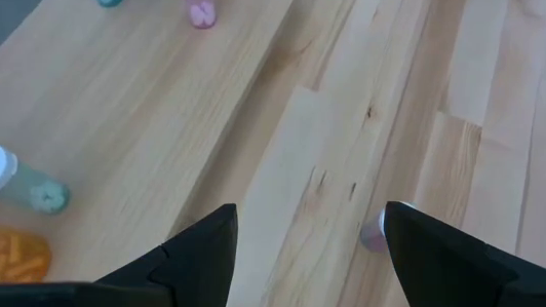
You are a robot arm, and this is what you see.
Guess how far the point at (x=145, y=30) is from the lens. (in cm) 27.9 cm
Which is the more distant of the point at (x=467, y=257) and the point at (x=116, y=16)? The point at (x=116, y=16)
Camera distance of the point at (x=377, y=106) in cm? 30.8 cm
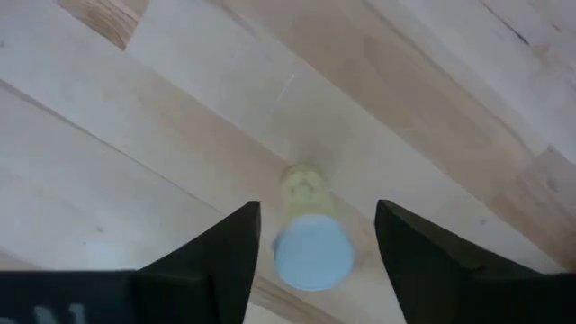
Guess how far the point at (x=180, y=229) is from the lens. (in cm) 16.1 cm
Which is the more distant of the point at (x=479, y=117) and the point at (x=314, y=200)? The point at (x=479, y=117)
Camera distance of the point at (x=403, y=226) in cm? 8.2 cm
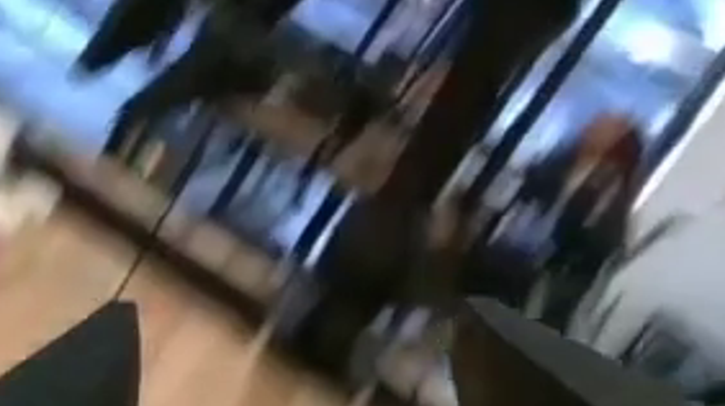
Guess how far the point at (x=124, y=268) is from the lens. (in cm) 72.6 cm
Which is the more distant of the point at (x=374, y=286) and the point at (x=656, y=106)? The point at (x=656, y=106)
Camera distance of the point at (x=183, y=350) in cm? 66.4 cm
